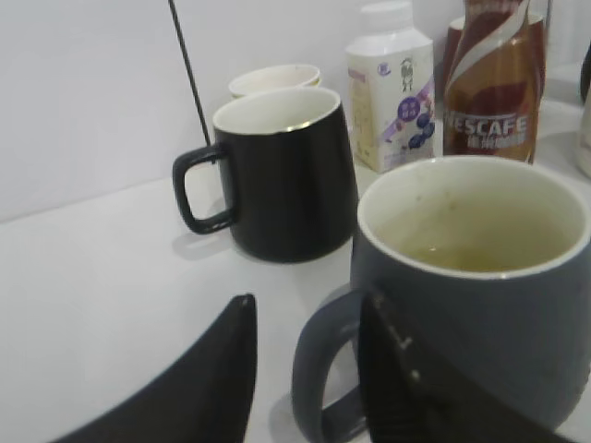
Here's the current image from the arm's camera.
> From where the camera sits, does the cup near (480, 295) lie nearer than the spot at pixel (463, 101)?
yep
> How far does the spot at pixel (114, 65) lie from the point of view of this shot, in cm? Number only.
38.0
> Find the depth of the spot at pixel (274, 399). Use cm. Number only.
19.9
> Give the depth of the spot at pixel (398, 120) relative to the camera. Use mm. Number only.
357
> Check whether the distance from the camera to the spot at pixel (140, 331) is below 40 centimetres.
yep
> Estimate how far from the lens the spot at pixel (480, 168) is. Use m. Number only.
0.189
